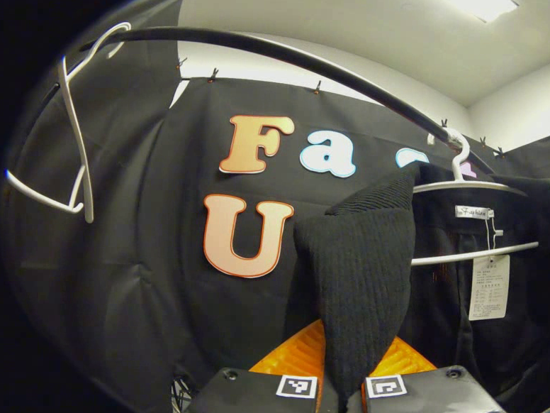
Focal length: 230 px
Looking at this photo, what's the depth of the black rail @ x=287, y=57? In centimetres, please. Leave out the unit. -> 17.0
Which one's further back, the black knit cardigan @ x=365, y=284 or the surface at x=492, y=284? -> surface at x=492, y=284
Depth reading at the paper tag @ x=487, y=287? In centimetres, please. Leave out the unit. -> 14.8
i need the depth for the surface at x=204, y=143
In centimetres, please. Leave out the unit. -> 91.9
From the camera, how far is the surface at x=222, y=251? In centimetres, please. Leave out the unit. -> 79.5
